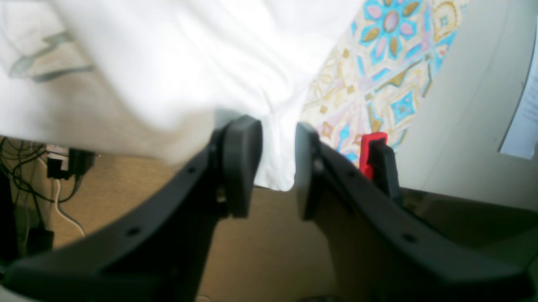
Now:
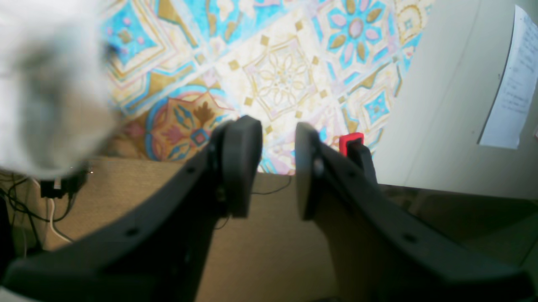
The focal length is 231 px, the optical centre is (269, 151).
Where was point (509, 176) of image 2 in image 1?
[524, 186]
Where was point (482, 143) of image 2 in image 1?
[502, 151]
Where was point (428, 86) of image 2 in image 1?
[456, 88]
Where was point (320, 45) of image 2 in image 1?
[353, 37]
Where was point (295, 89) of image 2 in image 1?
[322, 83]
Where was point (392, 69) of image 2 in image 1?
[423, 67]
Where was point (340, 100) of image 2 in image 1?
[367, 97]
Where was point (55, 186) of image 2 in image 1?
[62, 167]
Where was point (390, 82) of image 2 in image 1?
[420, 81]
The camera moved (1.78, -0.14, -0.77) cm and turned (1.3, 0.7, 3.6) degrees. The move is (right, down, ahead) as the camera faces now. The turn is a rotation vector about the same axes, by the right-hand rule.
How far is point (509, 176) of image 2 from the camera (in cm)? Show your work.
Same point in image 1: (524, 186)
Lens distortion: too large to triangulate
Depth by eye ≈ 45.8 cm
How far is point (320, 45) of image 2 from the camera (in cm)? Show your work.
Same point in image 1: (353, 37)
Lens distortion: small
With the camera's turn undone = (353, 37) rotated by (-1.3, -0.7, -3.6) degrees = (342, 39)
Shift in x = 342 - 320 = 22 px
Pixels from centre = 342 - 269 = 73 px
Depth = (focal length · move right - pixels from centre · move ahead) / shift = (231 · 1.78 - 73 · (-0.77)) / 22 = (411.18 - (-56.21)) / 22 = 467.39 / 22 = 21.2 cm
